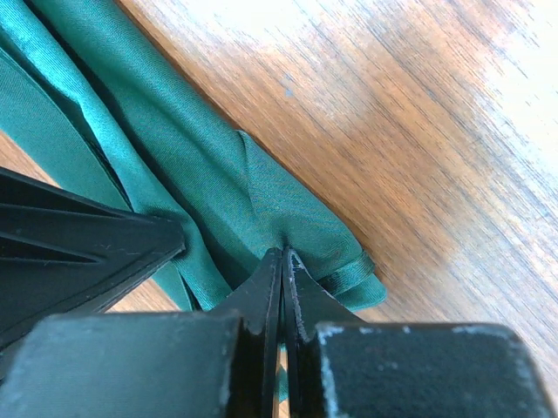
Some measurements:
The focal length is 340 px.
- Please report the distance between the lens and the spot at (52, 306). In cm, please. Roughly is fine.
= 10
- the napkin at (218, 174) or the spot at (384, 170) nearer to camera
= spot at (384, 170)
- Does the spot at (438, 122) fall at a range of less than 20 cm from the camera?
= yes
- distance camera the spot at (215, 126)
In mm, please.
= 137
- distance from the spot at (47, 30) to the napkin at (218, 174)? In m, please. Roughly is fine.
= 0.09
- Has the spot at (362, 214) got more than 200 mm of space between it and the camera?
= no
